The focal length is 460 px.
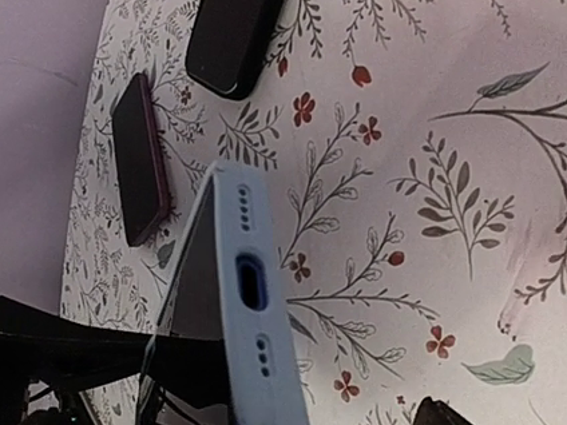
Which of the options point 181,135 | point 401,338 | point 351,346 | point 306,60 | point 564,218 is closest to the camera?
point 564,218

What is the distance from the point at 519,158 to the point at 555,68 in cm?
3.4

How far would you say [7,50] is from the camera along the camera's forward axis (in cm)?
48.8

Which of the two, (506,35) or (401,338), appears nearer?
(506,35)

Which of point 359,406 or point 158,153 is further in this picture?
point 158,153

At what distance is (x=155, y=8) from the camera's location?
0.373m

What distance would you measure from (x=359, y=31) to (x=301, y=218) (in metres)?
0.094

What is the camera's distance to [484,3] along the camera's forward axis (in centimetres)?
15.0

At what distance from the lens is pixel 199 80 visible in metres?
0.280

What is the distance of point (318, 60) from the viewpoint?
21.8cm

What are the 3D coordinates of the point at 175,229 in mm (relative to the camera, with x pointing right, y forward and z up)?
(-78, 324, -12)

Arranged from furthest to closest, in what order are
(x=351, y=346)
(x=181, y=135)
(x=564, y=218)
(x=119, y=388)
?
(x=119, y=388)
(x=181, y=135)
(x=351, y=346)
(x=564, y=218)

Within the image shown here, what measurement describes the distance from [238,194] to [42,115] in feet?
1.884

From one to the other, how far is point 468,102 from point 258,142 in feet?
0.415

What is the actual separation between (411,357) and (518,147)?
9.0 centimetres

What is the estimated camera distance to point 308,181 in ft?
0.730

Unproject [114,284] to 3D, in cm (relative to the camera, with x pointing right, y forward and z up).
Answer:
(-16.2, 41.5, -7.0)

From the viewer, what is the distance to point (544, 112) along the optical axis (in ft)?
0.445

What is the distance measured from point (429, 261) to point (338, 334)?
58mm

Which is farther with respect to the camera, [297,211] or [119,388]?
[119,388]

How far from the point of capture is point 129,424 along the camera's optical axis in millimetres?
385

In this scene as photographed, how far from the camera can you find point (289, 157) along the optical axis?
234mm

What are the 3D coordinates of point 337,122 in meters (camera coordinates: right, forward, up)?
(0.025, 0.209, 0.042)
